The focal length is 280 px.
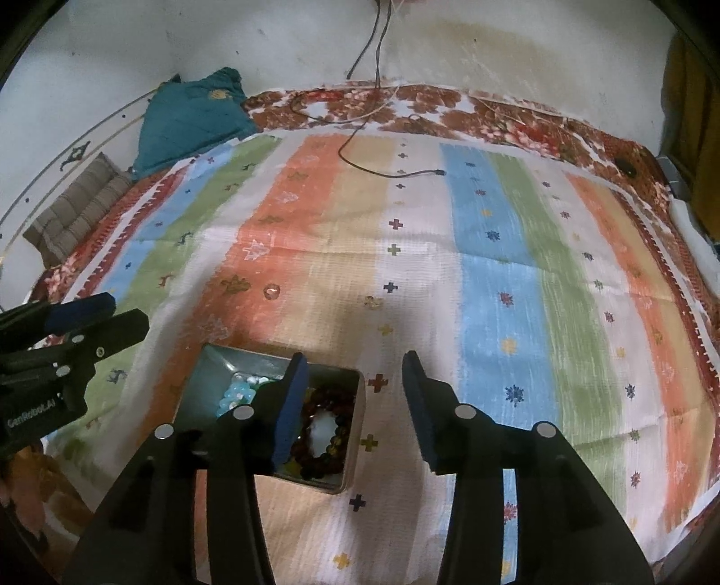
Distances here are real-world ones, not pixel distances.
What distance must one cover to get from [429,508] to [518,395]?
0.136 meters

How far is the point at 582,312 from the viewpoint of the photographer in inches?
10.96

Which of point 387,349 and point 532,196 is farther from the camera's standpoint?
point 532,196

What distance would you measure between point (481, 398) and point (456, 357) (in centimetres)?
4.9

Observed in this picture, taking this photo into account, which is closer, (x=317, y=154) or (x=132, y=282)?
(x=132, y=282)

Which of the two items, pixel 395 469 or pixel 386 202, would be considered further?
pixel 386 202

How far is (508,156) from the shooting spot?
53.7 centimetres

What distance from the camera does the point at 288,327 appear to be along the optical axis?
0.291 metres

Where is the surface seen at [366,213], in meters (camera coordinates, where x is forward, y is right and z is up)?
(0.398, 0.010, 0.119)

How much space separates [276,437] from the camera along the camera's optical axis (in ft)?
0.231

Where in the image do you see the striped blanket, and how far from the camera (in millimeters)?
(495, 288), 301 millimeters

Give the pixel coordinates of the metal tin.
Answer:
(356, 432)

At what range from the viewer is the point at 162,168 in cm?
57.7

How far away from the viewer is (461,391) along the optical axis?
9.27 inches

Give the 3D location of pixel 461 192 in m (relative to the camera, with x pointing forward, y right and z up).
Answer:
(0.429, 0.175, 0.175)

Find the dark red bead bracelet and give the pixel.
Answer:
(322, 432)

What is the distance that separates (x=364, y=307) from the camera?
304 millimetres

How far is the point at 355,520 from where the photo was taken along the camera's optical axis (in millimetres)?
168

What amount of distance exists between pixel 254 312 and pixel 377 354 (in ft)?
0.481

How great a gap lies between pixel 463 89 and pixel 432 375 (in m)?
0.919
